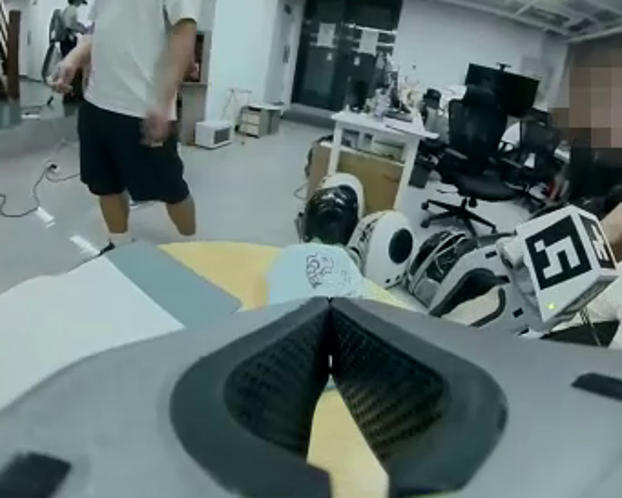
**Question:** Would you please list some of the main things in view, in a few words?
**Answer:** Gripper jaws, people, desk, office chair, monitor, marker cube

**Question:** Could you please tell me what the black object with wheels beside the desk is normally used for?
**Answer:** It is an office chair, normally used for sitting at a desk.

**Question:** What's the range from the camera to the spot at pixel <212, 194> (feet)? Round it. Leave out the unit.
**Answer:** 7

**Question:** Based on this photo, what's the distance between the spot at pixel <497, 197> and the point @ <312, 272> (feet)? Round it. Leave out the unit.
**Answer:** 7

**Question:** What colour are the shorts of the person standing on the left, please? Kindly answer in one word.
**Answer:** Black

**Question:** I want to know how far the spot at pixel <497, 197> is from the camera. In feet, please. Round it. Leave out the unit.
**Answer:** 6

